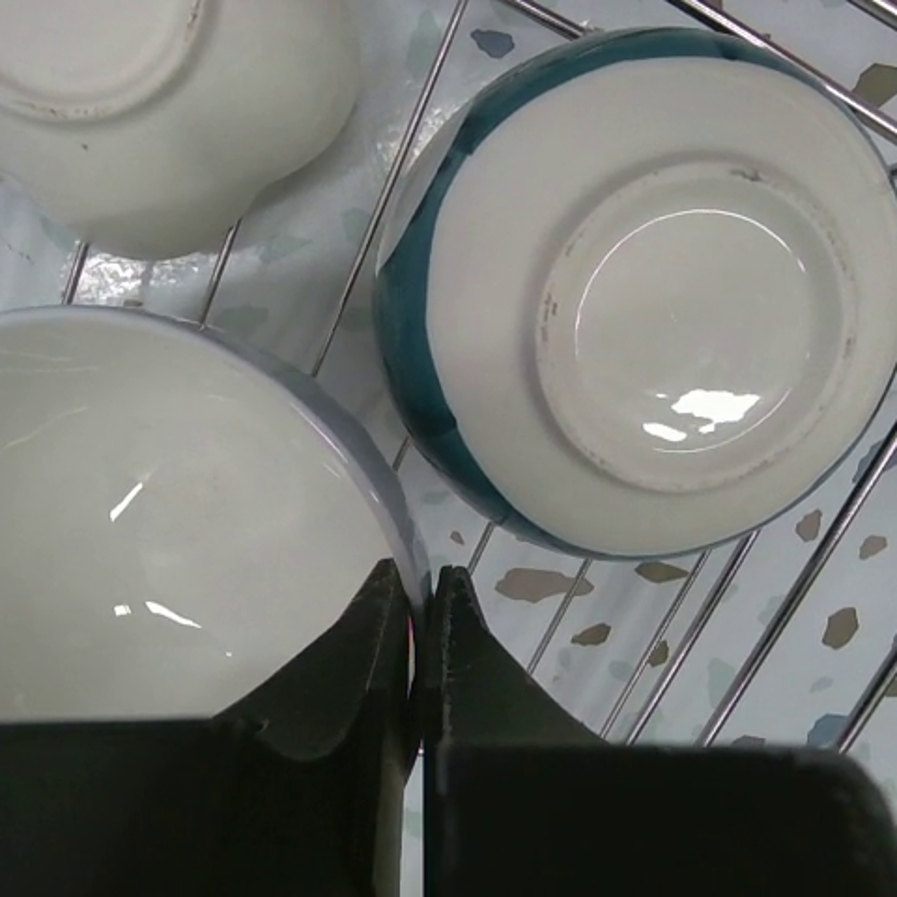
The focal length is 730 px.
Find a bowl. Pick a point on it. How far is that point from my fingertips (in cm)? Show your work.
Where the fingertips would meet: pixel (423, 574), depth ≈ 14.8 cm
Bowl: pixel (645, 284), depth ≈ 12.1 cm
Forward = object depth − fingertip depth = 12.1 − 14.8 = -2.7 cm
Right of the fingertips ≈ 3.8 cm
Down from the fingertips ≈ -5.2 cm
Total distance = √(forward² + right² + down²) = √((-2.7)² + 3.8² + (-5.2)²) = 7.0 cm
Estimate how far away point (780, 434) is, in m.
0.13
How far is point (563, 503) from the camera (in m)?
0.14
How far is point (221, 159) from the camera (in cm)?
14.0
